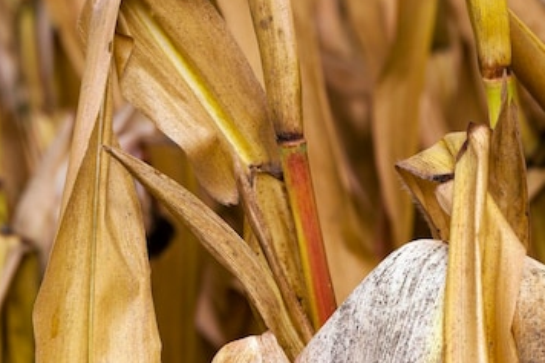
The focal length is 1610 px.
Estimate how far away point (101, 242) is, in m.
0.822
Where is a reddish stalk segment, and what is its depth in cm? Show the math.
Pixel: (308, 230)
Endpoints: (291, 141), (325, 320)
Apparent size = sqrt((325 - 291)^2 + (320 - 141)^2) = 182 px
Physical size ≈ 9.5 cm
Distance = focal length * physical size / apparent size = 1610 * 9.5 / 182 = 84.0 cm
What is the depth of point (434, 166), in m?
0.799
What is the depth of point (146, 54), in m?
0.877
